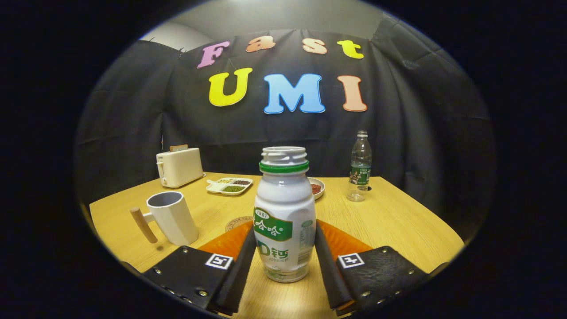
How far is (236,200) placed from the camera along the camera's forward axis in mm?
409

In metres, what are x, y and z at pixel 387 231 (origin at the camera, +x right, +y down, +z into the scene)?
(0.204, 0.155, 0.209)

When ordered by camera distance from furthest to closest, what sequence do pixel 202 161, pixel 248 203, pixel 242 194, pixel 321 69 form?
pixel 202 161
pixel 321 69
pixel 242 194
pixel 248 203

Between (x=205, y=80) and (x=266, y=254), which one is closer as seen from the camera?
(x=266, y=254)

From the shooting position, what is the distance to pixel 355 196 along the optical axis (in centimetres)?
37.4

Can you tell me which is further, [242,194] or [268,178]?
[242,194]

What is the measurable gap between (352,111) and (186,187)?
3.033 ft

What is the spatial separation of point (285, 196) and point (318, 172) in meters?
0.715

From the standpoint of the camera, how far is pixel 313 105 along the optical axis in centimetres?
71.5

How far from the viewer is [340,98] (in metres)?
0.685

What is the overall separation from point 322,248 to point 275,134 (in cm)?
73.3

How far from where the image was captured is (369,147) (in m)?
0.344

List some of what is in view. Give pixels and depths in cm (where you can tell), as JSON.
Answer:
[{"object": "white cup", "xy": [172, 217], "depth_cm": 16.5}, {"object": "clear water bottle", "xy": [360, 166]}, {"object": "white toaster", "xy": [179, 166], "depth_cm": 52.2}, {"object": "wooden table", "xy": [398, 217], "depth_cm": 25.3}, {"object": "white juice bottle", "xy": [284, 212], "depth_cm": 9.4}, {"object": "round coaster", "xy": [237, 223]}]

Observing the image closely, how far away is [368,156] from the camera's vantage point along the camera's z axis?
0.341 metres

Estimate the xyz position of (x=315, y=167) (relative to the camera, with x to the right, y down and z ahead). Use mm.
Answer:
(158, 17, 784)

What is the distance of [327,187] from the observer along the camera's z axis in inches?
20.08

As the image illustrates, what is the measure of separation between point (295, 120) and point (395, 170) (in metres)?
0.648

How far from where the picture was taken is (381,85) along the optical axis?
1.953 feet
